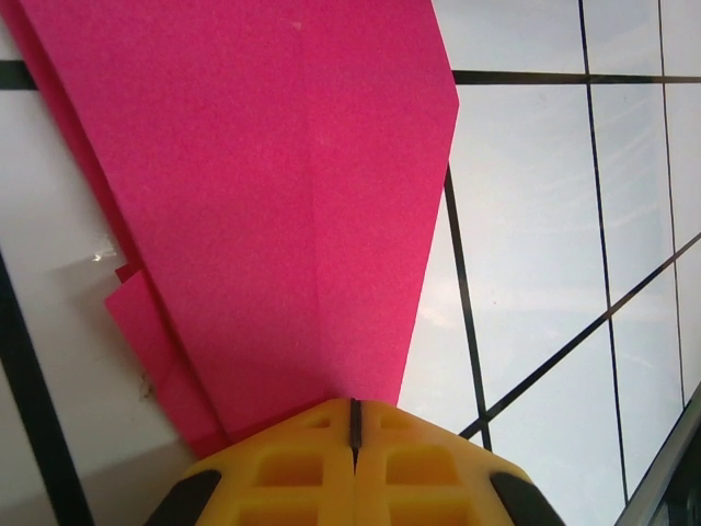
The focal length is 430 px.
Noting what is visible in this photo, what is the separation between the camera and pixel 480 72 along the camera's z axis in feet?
0.418

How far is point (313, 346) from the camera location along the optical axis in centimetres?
8.8

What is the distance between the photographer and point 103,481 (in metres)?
0.067

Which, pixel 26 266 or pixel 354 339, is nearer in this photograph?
pixel 26 266

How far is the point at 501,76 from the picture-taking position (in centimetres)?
13.4

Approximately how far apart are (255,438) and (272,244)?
0.114ft

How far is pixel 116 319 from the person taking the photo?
0.067 m

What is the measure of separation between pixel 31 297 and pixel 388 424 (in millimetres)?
62

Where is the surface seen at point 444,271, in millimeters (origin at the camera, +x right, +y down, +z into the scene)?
(26, 2, 119)

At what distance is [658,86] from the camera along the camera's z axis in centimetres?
22.9

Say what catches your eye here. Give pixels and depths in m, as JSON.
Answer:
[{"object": "folded pink paper", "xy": [274, 197], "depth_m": 0.082}]

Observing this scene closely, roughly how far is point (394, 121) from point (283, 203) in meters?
0.038

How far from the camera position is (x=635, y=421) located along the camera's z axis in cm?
21.7

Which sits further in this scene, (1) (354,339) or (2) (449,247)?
(2) (449,247)

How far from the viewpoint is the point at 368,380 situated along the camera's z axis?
9.8 centimetres

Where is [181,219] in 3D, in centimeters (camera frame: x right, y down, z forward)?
(-2.8, -0.8, 7.1)

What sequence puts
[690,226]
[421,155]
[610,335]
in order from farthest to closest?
[690,226]
[610,335]
[421,155]

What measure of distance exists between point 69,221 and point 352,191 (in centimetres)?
5.3
